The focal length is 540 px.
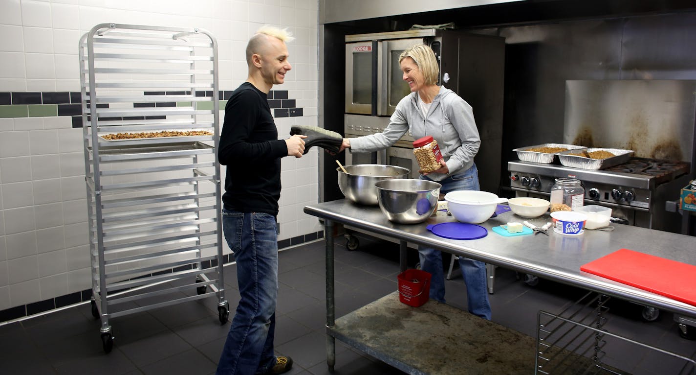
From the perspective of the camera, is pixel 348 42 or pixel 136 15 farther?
pixel 348 42

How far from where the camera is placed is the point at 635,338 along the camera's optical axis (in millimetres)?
3254

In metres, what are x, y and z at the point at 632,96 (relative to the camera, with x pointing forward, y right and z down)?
(4.08, 2.16, -0.69)

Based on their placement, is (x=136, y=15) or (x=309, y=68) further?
(x=309, y=68)

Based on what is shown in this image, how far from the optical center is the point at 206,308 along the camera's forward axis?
3.81 metres

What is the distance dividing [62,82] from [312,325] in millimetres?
2349

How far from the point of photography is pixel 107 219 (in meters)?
3.26

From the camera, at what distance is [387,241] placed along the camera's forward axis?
16.8ft

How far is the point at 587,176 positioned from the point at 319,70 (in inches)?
105

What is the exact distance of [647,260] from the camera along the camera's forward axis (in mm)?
1931

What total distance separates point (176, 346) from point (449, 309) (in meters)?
1.66

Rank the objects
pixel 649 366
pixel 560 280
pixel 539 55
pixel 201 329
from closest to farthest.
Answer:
1. pixel 560 280
2. pixel 649 366
3. pixel 201 329
4. pixel 539 55

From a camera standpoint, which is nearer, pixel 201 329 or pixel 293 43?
pixel 201 329

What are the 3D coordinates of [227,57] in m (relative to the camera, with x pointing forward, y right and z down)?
(4.48, -1.01, -1.09)

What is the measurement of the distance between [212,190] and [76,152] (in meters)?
1.11

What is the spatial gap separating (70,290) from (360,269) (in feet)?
7.25

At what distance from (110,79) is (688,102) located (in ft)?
13.5

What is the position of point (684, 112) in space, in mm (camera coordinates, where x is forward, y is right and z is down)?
(3838, 2408, -538)

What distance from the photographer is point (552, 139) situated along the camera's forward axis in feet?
15.2

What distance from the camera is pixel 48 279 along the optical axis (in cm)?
374

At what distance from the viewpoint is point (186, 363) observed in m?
3.05

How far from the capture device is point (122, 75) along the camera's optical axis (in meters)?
3.89

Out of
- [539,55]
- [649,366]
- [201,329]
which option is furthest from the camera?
[539,55]
